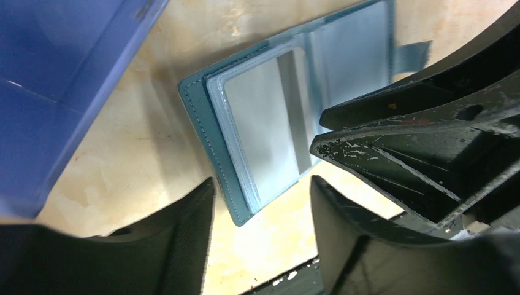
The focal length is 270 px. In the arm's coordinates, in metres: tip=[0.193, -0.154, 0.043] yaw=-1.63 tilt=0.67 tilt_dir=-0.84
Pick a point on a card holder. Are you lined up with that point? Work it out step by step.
Card holder: at (214, 147)
Spot straight below the gripper: (250, 169)
Offset right in the picture ≈ -0.021 m
Offset up in the picture ≈ 0.020 m
Picture right, in the arm's axes = (cos(yaw), sin(yaw)) = (cos(-1.63), sin(-1.63)) = (-0.059, -0.998)
Picture up, in the arm's axes = (-sin(yaw), cos(yaw)) = (0.998, -0.059)
Move = offset right × picture right + offset up × picture up = -0.021 × (-0.059, -0.998) + 0.020 × (0.998, -0.059) = (0.021, 0.020) m
Target = tip + move = (0.193, -0.154) + (0.021, 0.020) = (0.214, -0.134) m
Distance to move = √(0.021² + 0.020²) = 0.029 m
Lined up (within 0.02 m)? 0.029 ≥ 0.02, so no
